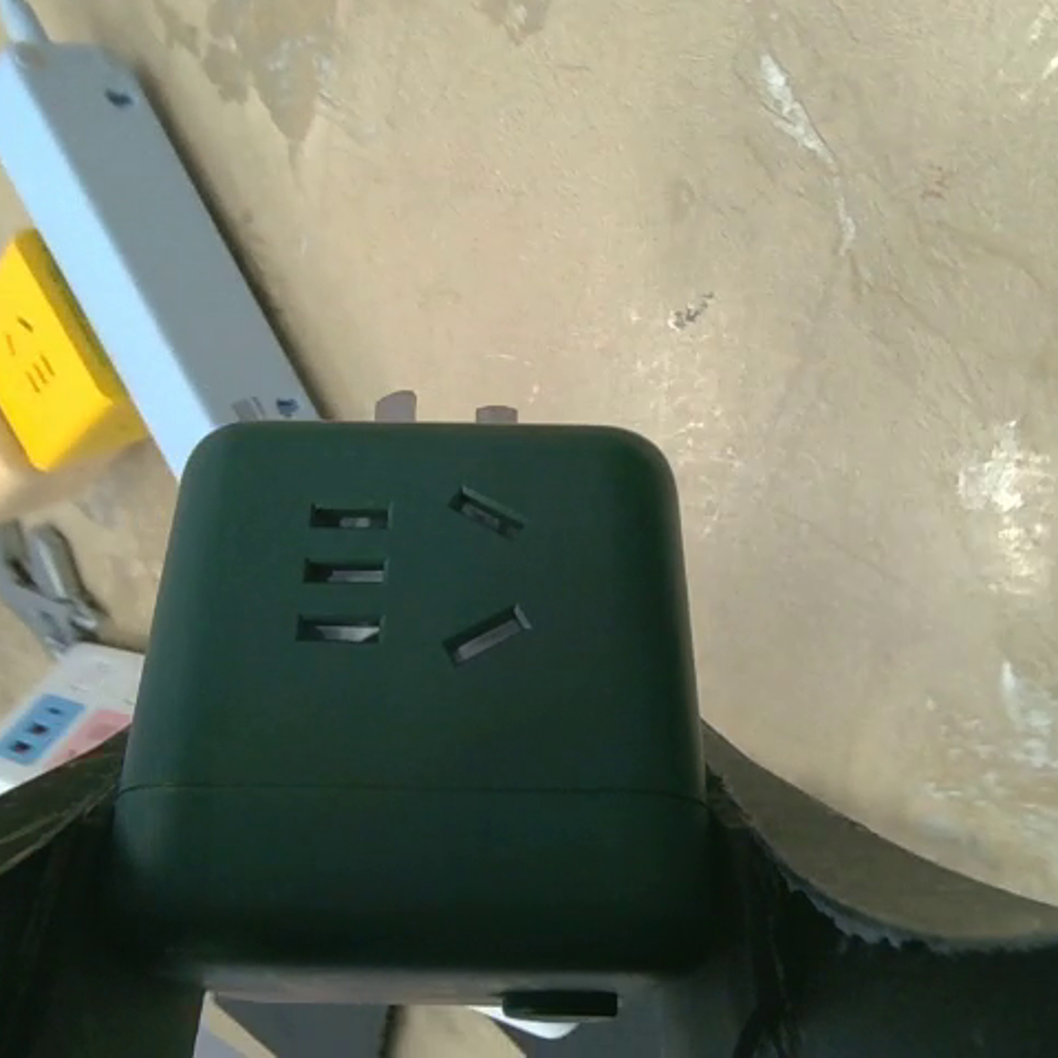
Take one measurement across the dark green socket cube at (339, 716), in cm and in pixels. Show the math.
Real size ≈ 5.3 cm
Edge pixels: (138, 713), (698, 723)
Size in the image = √((698 - 138)² + (723 - 713)²) = 560 px
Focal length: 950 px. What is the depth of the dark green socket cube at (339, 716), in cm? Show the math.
Depth = focal length · real size / size in the image = 950 · 5.3 / 560 = 9.0 cm
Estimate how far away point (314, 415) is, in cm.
30.5
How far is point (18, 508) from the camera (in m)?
0.351
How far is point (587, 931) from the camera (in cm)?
8.0
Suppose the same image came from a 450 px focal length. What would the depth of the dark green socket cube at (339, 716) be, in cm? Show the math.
Depth = focal length · real size / size in the image = 450 · 5.3 / 560 = 4.3 cm
